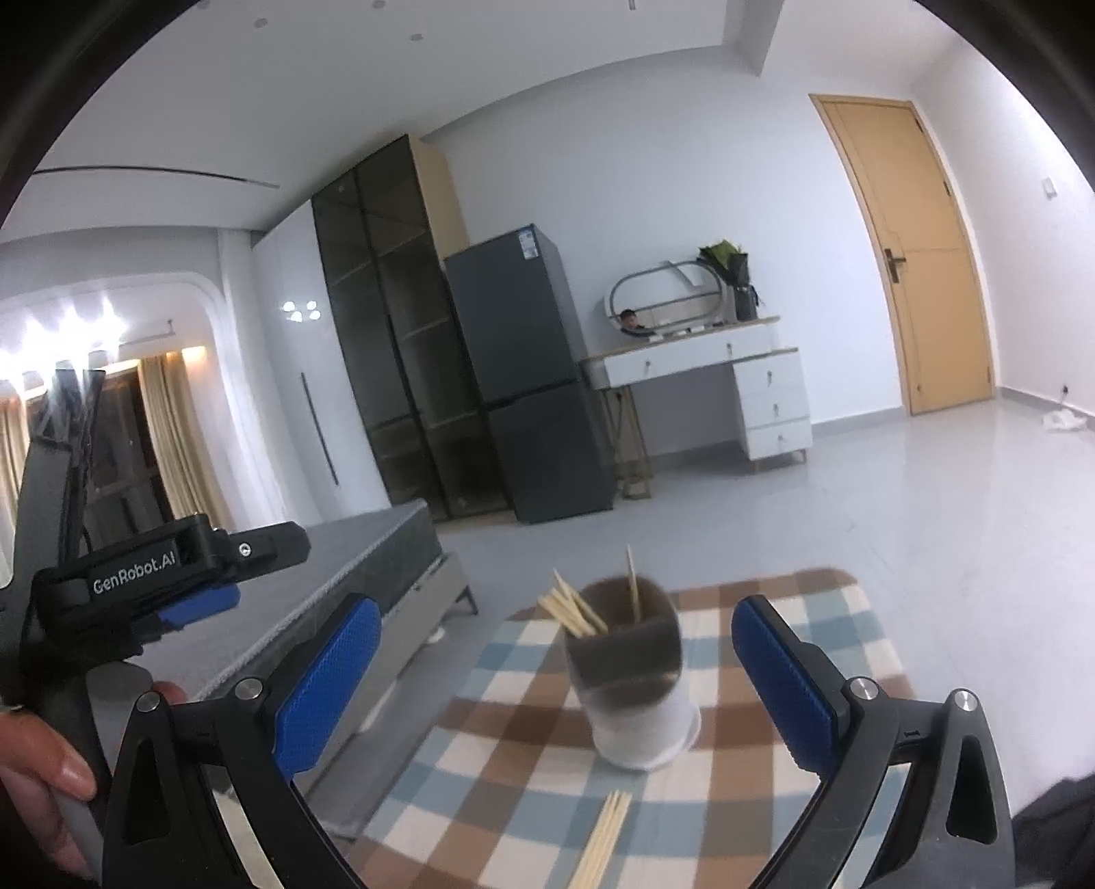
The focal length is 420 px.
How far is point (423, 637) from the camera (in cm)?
109.7
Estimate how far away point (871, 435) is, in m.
1.879
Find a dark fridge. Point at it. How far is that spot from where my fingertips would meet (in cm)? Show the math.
Where the fingertips would meet: pixel (562, 590), depth ≈ 12.9 cm
Dark fridge: pixel (511, 291), depth ≈ 177.5 cm
Forward = object depth - fingertip depth = 177.5 - 12.9 = 164.6 cm
Right of the fingertips ≈ -21.4 cm
Down from the fingertips ≈ -86.5 cm
Straight-line distance = √(forward² + right² + down²) = √(164.6² + (-21.4)² + (-86.5)²) = 187.2 cm
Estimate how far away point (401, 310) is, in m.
2.020
